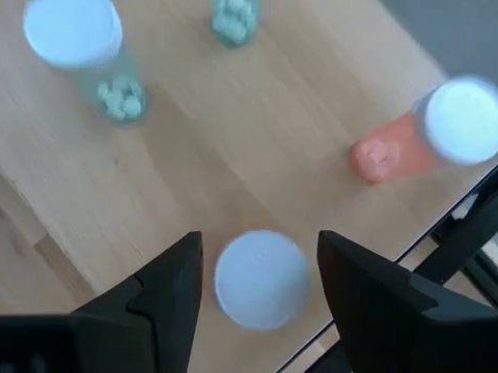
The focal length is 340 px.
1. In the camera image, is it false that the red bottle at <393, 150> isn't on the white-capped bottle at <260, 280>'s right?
Yes
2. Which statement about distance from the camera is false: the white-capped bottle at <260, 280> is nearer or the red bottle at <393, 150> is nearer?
The red bottle is nearer
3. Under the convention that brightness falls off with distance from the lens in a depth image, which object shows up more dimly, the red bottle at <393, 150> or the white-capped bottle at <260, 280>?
The red bottle
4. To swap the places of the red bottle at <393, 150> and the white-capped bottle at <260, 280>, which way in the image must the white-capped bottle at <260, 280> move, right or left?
Right
